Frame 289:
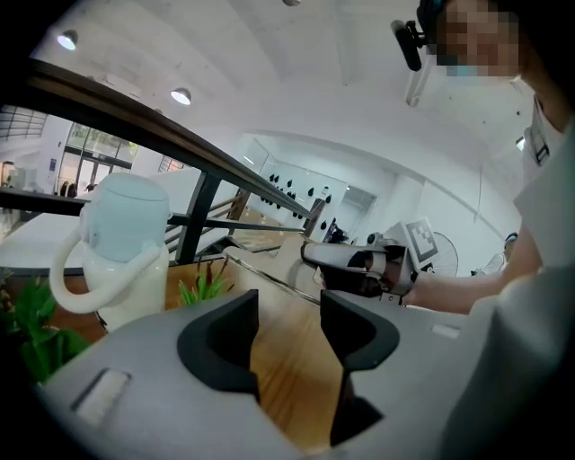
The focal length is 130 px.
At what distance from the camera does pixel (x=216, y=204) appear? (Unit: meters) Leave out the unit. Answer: 2.03
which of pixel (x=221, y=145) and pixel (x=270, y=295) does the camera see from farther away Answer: pixel (x=221, y=145)
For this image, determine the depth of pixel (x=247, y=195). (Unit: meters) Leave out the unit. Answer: 2.42
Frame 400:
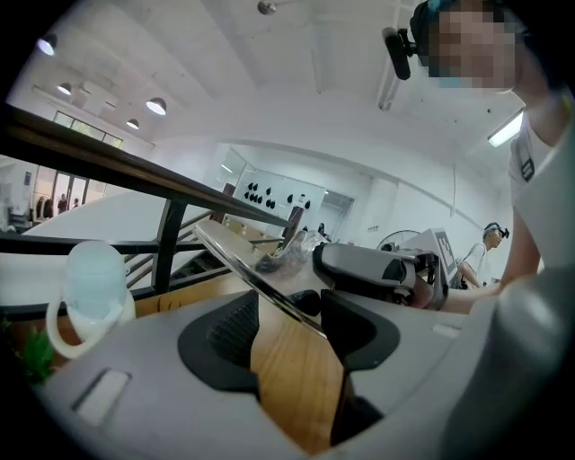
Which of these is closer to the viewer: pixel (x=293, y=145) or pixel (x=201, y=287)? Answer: pixel (x=201, y=287)
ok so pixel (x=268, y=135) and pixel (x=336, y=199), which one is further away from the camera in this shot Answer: pixel (x=336, y=199)
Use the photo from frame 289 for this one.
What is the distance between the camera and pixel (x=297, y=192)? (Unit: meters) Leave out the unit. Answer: 4.02
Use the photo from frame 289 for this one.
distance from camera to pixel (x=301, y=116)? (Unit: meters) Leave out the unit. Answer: 1.95
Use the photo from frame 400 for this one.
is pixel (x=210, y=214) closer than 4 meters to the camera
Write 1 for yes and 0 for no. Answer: 1
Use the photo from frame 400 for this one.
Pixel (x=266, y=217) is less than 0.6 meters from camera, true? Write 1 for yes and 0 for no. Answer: 0
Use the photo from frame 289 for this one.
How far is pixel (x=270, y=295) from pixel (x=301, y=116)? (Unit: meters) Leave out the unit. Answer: 2.66
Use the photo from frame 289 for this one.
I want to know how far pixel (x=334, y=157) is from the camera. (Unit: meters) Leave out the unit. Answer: 3.54
